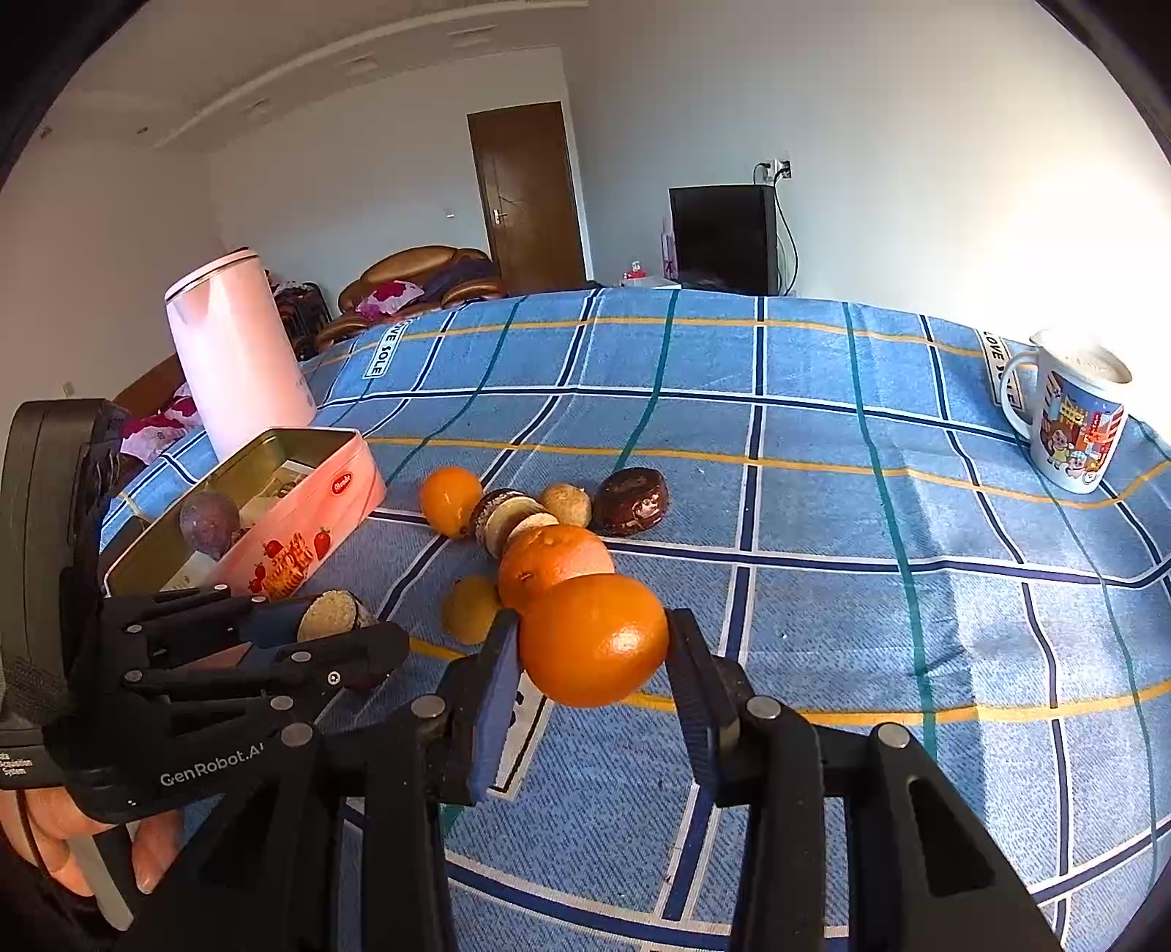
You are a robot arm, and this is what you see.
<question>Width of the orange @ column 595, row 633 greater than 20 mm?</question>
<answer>yes</answer>
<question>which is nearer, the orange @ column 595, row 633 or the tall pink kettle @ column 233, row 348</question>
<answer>the orange</answer>
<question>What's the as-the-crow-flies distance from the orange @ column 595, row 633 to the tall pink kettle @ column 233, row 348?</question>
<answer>45.5 cm</answer>
